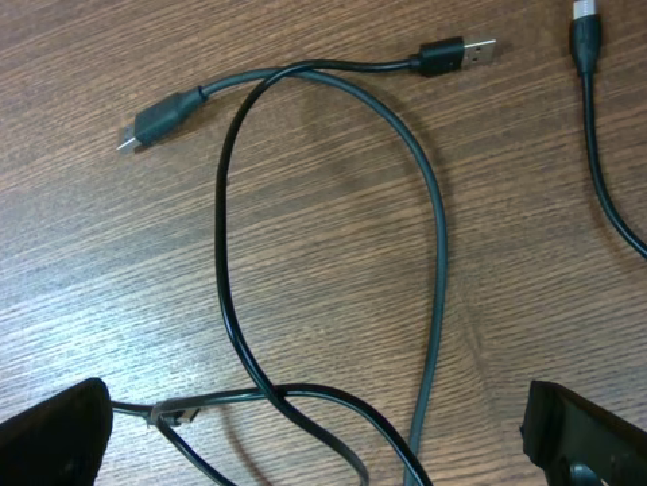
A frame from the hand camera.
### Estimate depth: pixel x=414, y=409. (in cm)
16.8

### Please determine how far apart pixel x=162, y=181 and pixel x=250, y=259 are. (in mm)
57

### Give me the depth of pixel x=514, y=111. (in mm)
175

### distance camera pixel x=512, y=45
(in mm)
178

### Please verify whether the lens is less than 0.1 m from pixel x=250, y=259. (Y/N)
N

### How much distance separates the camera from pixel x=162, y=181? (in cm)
20.1

